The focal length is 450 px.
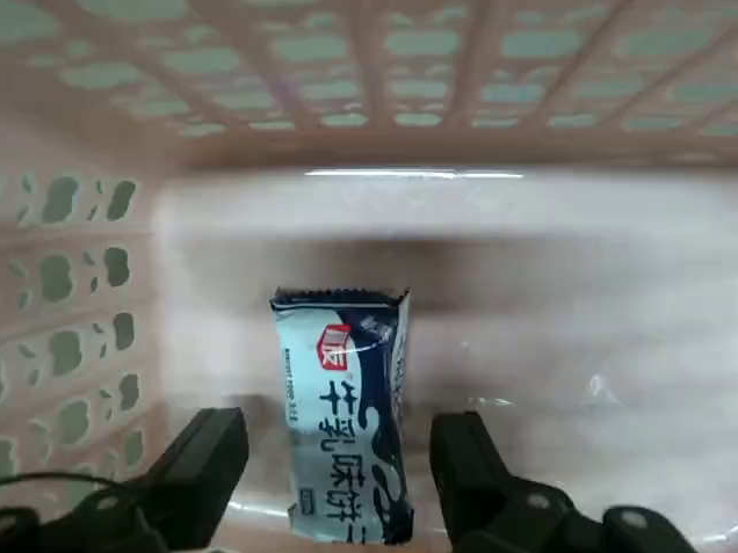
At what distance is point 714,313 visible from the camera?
15.6 centimetres

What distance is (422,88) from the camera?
108mm

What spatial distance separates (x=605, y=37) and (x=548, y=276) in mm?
92

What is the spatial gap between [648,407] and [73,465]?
195 millimetres

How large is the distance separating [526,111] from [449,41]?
47 millimetres

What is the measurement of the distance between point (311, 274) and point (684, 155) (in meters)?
0.13

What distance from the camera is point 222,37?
3.23 inches

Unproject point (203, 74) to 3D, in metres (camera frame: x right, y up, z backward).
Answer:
(-0.036, 0.044, -0.099)

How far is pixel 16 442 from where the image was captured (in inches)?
4.64

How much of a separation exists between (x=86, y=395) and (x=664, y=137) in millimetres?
197

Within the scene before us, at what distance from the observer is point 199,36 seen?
81 millimetres

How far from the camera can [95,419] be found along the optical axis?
143 mm

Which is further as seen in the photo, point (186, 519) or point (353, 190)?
point (353, 190)

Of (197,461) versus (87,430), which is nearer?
(197,461)

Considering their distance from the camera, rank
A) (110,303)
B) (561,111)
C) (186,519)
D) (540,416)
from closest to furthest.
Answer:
(186,519)
(561,111)
(110,303)
(540,416)

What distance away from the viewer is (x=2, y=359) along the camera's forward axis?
0.11 metres

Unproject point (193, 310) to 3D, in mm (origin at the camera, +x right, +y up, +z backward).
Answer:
(-67, -13, -171)

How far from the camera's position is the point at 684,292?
0.510ft

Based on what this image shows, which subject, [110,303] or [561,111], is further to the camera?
[110,303]

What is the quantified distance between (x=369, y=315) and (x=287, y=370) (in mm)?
34

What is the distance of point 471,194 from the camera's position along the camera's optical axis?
15.6 centimetres

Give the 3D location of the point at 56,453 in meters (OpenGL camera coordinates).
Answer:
(-0.091, -0.052, -0.130)

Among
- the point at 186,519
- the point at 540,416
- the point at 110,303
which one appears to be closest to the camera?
the point at 186,519
